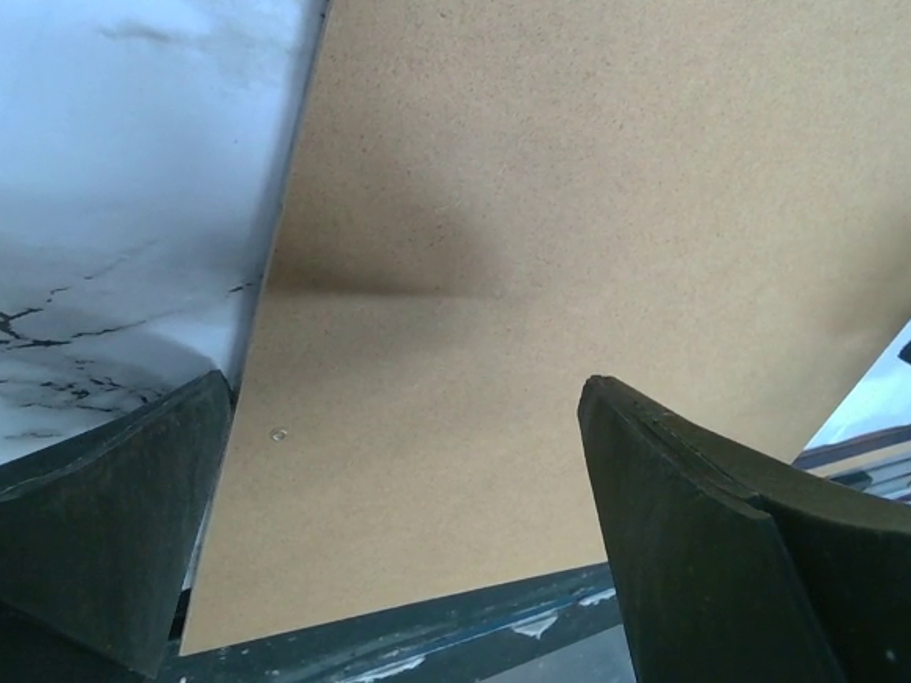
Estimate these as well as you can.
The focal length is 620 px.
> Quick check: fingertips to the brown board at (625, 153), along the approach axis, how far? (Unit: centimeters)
6 cm.
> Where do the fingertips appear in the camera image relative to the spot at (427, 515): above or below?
The fingertips appear above the spot at (427, 515) in the camera image.
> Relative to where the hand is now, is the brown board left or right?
It's right for the brown board.
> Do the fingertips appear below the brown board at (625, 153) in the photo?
Yes.
